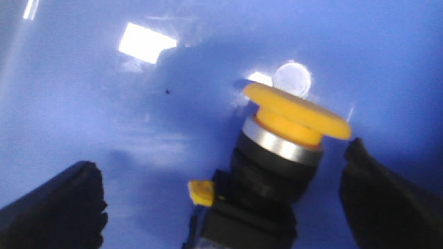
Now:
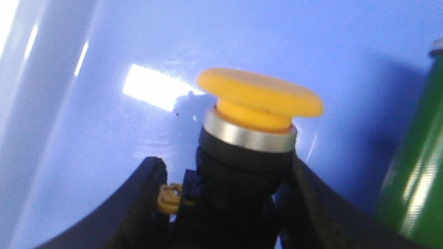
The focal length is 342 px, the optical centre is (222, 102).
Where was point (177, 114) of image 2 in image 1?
[168, 91]
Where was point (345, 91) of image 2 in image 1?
[407, 60]
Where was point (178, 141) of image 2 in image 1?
[169, 128]
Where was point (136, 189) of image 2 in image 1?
on the gripper
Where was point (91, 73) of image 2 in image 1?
[42, 30]
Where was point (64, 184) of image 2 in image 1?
[13, 184]
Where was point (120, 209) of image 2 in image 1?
on the gripper
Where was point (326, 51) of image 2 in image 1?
[383, 0]
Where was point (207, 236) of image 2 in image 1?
moved
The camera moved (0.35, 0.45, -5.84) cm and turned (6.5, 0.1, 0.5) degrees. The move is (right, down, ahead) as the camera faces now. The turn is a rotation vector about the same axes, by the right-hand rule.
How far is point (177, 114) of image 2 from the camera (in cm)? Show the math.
In image 1: (168, 91)
Lens distortion: small
Corrected for the turn = (168, 91) rotated by (-6.5, -0.1, -0.5) degrees = (167, 130)
Disparity in y = 130 - 114 = 16 px
Pixels from centre = 130 - 102 = 28 px
Depth = (focal length × move down - pixels from centre × move ahead) / disparity = (342 × 0.45 - 28 × (-5.84)) / 16 = (153.9 - (-163.52)) / 16 = 317.42 / 16 = 19.8 cm
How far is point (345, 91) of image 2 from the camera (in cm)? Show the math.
In image 1: (407, 60)
Lens distortion: small
Corrected for the turn = (407, 60) rotated by (-6.5, -0.1, -0.5) degrees = (405, 97)
Disparity in x = 405 - 345 = 60 px
Pixels from centre = 405 - 222 = 183 px
Depth = (focal length × move right - pixels from centre × move ahead) / disparity = (342 × 0.35 - 183 × (-5.84)) / 60 = (119.7 - (-1068.72)) / 60 = 1188.42 / 60 = 19.8 cm
